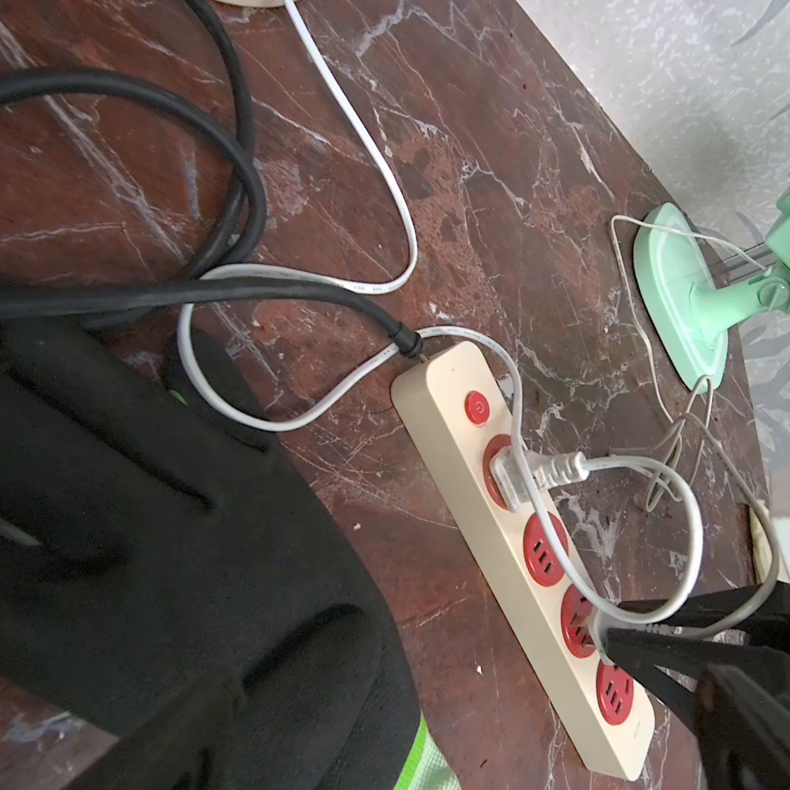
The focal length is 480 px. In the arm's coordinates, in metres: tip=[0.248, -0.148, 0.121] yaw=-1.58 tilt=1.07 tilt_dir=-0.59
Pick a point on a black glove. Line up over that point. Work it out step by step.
Black glove: pixel (196, 566)
Going straight down, the gripper lands at: (257, 661)
Offset right in the image ≈ -0.025 m
Offset up in the image ≈ 0.028 m
Image right, in the arm's axes = (cos(yaw), sin(yaw)) = (cos(-1.58), sin(-1.58)) = (-0.009, -1.000)
Image up, in the arm's axes = (-sin(yaw), cos(yaw)) = (1.000, -0.009)
Move = offset right · image right + offset up · image up = -0.025 · (-0.009, -1.000) + 0.028 · (1.000, -0.009) = (0.028, 0.025) m
New position = tip + move = (0.248, -0.148) + (0.028, 0.025) = (0.276, -0.123) m
Distance to move = √(0.028² + 0.025²) = 0.038 m
Lined up already (within 0.02 m)? 0.038 ≥ 0.02, so no
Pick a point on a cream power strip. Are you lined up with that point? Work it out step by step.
Cream power strip: pixel (447, 395)
Going straight down, the gripper lands at: (257, 661)
Offset right in the image ≈ 0.067 m
Offset up in the image ≈ 0.106 m
Image right, in the arm's axes = (cos(yaw), sin(yaw)) = (cos(-1.58), sin(-1.58)) = (-0.009, -1.000)
Image up, in the arm's axes = (-sin(yaw), cos(yaw)) = (1.000, -0.009)
Move = offset right · image right + offset up · image up = 0.067 · (-0.009, -1.000) + 0.106 · (1.000, -0.009) = (0.105, -0.068) m
New position = tip + move = (0.248, -0.148) + (0.105, -0.068) = (0.353, -0.216) m
Distance to move = √(0.105² + (-0.068)²) = 0.125 m
Lined up (within 0.02 m)? 0.125 ≥ 0.02, so no
